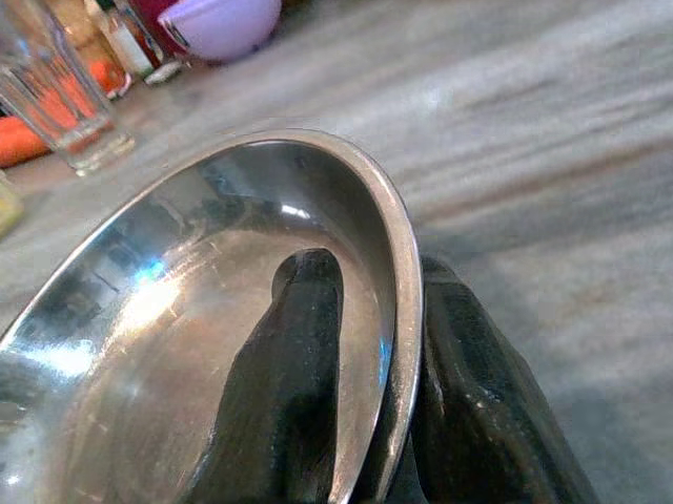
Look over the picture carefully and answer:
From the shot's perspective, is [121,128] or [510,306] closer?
[510,306]

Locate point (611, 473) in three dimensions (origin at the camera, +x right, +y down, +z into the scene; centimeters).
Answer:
(5.0, 4.1, 7.7)

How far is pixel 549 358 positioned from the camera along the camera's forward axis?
9.5 cm

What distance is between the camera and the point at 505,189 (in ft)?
0.452

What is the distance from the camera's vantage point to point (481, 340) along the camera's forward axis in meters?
0.067

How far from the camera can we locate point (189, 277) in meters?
0.173

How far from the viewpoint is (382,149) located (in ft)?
0.588

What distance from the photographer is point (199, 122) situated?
32.4cm

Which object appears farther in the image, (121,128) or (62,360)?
(121,128)

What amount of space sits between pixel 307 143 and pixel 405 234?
2.21 inches

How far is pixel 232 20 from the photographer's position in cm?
39.9

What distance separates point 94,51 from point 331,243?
539mm

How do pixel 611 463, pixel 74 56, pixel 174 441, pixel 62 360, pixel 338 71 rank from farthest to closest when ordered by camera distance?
pixel 74 56 > pixel 338 71 > pixel 62 360 > pixel 174 441 > pixel 611 463

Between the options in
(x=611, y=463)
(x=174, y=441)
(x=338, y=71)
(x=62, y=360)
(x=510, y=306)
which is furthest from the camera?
(x=338, y=71)

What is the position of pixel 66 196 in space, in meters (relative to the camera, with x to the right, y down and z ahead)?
(-0.204, -0.036, 0.325)

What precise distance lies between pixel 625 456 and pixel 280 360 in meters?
0.067

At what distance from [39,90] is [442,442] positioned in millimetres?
387

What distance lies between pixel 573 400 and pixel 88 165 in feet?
1.193

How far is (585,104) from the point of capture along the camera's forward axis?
153 millimetres

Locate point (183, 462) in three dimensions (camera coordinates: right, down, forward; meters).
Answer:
(-0.045, 0.065, 0.126)

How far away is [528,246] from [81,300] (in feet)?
0.529

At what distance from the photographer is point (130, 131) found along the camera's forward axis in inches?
14.23
